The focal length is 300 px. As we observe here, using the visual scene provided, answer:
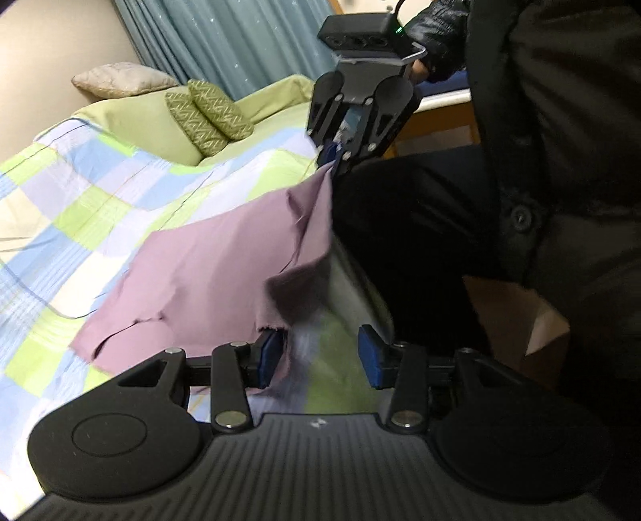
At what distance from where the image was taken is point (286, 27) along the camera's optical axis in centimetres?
129.0

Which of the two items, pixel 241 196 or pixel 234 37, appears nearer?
pixel 241 196

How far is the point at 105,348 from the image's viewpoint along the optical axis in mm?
270

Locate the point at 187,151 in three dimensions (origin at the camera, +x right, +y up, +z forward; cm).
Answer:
(-54.5, 43.6, 109.9)

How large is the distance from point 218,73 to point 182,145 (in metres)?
0.733

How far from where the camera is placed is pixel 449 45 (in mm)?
263

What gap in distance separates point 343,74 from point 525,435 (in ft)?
1.082

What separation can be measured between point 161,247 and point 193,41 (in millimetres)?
1595

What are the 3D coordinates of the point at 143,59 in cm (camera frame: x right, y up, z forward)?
(-108.3, 121.8, 130.0)

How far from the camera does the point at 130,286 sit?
1.174ft

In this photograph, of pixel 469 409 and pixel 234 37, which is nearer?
pixel 469 409

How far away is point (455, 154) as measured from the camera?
0.328 metres

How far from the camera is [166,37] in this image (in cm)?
121.2

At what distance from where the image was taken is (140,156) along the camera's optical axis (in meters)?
0.744

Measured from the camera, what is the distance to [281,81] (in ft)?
4.548

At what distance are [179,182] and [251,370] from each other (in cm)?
75.7

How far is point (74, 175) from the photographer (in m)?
0.568

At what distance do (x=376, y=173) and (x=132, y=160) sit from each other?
2.417 feet

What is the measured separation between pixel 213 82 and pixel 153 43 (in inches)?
19.06

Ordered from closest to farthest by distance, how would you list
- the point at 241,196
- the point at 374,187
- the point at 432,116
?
the point at 374,187, the point at 241,196, the point at 432,116

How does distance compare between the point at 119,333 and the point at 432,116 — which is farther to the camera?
the point at 432,116

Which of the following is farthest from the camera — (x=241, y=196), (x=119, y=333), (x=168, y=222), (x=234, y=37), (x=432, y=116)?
(x=234, y=37)

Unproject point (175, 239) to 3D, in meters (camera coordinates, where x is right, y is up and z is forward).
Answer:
(-0.209, 0.027, 0.399)
